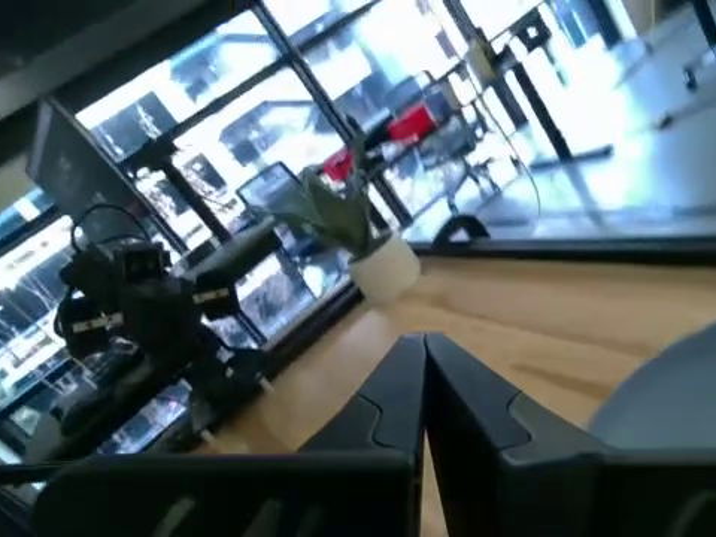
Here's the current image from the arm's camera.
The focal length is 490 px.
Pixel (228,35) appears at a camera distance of 3.23 m.
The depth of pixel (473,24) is 3.48 m.
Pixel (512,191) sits 3.33 m from the camera.
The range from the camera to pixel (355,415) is 0.07 m.
